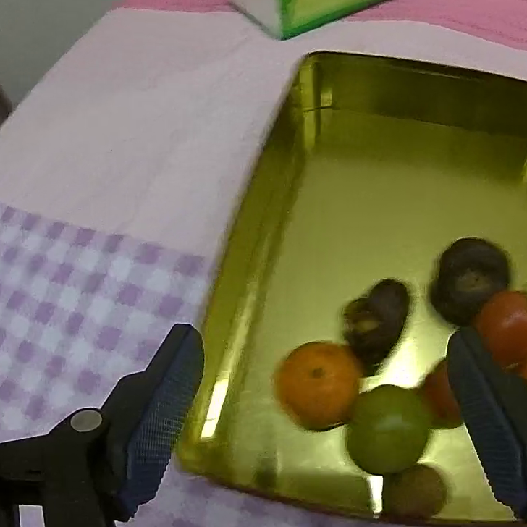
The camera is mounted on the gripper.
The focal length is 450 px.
3D distance between the orange fruit at x=318, y=378 and the green tomato at x=391, y=420: 3cm
the orange fruit at x=318, y=378 measured width: 3cm
the gold metal tray depth estimate: 27cm
